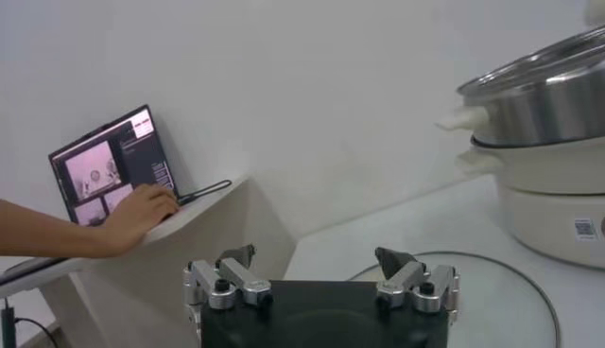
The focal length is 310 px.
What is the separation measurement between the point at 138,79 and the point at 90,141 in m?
0.239

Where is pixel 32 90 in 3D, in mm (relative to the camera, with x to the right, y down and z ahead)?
(-783, -258, 896)

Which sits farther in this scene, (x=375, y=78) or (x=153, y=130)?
(x=153, y=130)

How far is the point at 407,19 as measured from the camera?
656 millimetres

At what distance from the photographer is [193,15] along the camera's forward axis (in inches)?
29.50

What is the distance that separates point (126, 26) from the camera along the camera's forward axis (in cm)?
79.5

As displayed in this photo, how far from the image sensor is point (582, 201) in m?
0.301

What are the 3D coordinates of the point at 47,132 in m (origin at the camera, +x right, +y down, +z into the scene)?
(-0.754, -0.137, 0.913)

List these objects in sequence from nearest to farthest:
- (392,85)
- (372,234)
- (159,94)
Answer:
(372,234) → (392,85) → (159,94)

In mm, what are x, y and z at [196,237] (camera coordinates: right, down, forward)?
(-292, 160, 855)

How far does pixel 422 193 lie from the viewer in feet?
2.349

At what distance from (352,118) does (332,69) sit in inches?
4.69

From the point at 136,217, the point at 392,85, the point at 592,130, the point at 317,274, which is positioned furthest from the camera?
the point at 392,85

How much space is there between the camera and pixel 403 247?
53.3 centimetres

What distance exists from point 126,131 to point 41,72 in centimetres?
31.8

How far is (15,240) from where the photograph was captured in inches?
15.45

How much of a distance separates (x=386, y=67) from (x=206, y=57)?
430 millimetres

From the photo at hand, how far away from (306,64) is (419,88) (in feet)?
0.839

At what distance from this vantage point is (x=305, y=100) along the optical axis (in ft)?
2.396

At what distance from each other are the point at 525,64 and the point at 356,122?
0.329m

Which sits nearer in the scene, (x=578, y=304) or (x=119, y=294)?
(x=578, y=304)

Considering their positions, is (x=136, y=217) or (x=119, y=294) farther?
(x=119, y=294)

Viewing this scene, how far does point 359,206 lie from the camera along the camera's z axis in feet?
2.460
